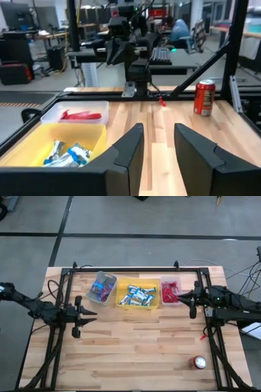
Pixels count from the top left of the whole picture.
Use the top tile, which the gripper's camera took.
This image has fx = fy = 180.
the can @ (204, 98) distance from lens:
57.8 centimeters.
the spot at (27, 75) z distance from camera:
376.8 centimeters.
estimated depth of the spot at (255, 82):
288.9 centimeters.
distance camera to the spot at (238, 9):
58.0 centimeters.
